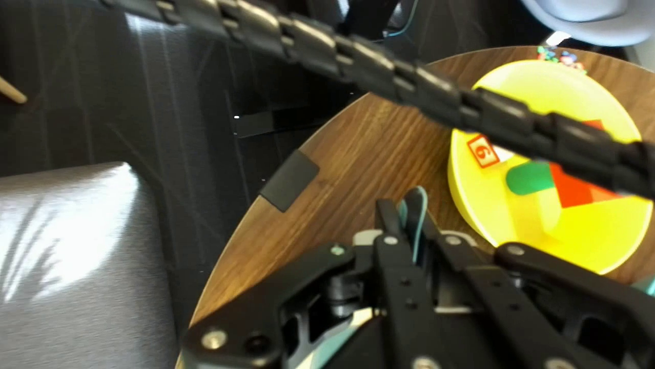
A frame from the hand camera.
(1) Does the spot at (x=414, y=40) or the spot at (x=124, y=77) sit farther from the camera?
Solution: the spot at (x=414, y=40)
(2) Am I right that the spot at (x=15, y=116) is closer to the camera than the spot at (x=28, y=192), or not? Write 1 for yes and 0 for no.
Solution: 0
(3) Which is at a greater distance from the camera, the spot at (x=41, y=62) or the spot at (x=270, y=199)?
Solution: the spot at (x=41, y=62)
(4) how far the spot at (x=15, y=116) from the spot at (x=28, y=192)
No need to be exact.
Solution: roughly 538mm
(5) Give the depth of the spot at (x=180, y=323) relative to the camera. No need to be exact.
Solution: roughly 1170mm
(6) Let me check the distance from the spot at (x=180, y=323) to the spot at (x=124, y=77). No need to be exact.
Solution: roughly 822mm
